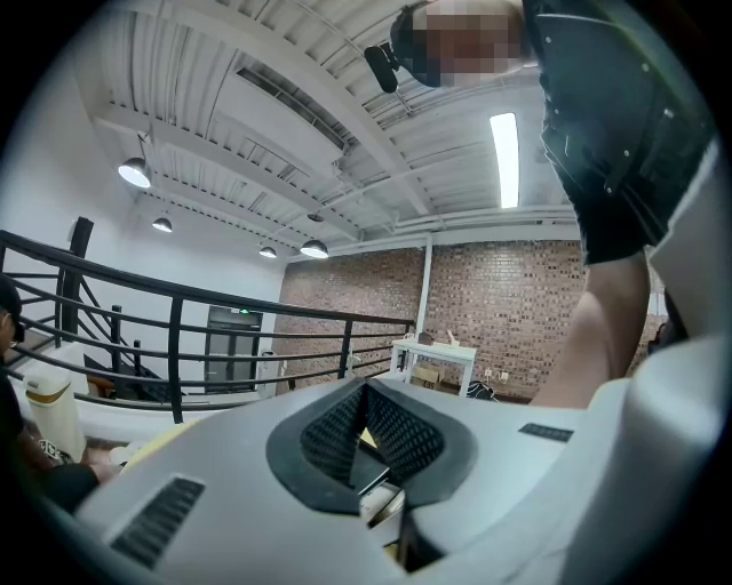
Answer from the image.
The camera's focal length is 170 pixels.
[INFO] the spot at pixel <358, 154> camera range: 2.76 meters
[INFO] greater camera distance (the spot at pixel <359, 192>, the spot at pixel <343, 313>): the spot at pixel <359, 192>
[INFO] depth of the spot at pixel <509, 237>: 3.23 meters
[INFO] distance camera to the spot at pixel <280, 387>: 7.60 meters
[INFO] the spot at pixel <232, 174> depth from viewpoint: 2.77 meters
[INFO] estimated 3D distance, the spot at pixel <358, 154> to the spot at pixel <280, 387>: 9.88 meters
[INFO] camera-to-spot at pixel <514, 391> distance: 2.75 meters
